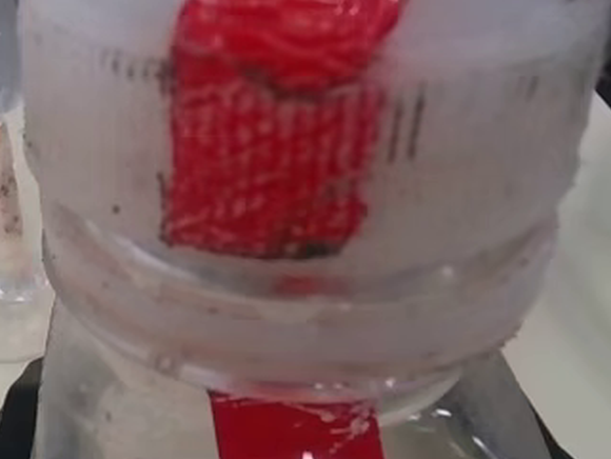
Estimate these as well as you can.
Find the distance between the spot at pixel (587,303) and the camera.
Roughly 12 inches.

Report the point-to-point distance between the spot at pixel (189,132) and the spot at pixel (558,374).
Roughly 9 inches.

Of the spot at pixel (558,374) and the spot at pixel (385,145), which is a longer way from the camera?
The spot at pixel (558,374).

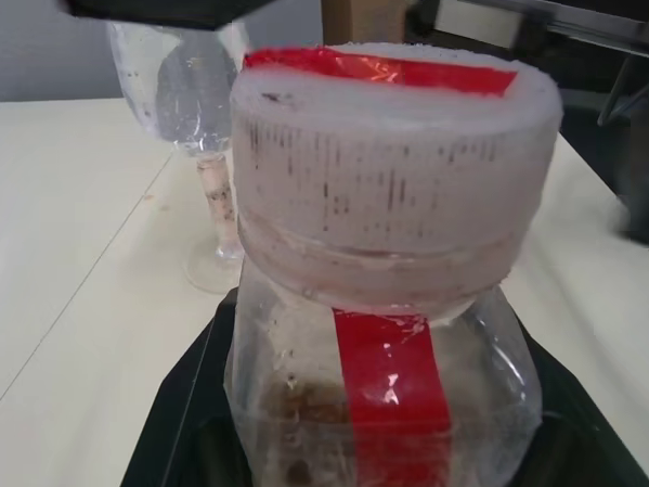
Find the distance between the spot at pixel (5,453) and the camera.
Roughly 8 inches.

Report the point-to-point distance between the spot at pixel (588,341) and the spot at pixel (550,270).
Roughly 2 inches.

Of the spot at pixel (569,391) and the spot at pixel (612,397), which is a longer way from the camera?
The spot at pixel (612,397).

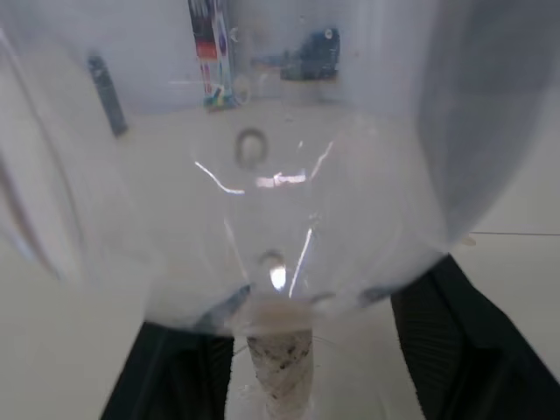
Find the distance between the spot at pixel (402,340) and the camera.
Roughly 3 inches.

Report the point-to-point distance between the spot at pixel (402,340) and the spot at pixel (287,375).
Roughly 1 inch.

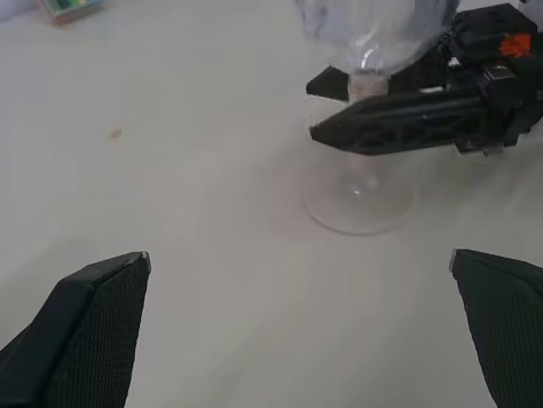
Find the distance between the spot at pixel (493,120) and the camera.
Roughly 8 inches.

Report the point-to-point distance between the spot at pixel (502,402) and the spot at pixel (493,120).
Roughly 6 inches.

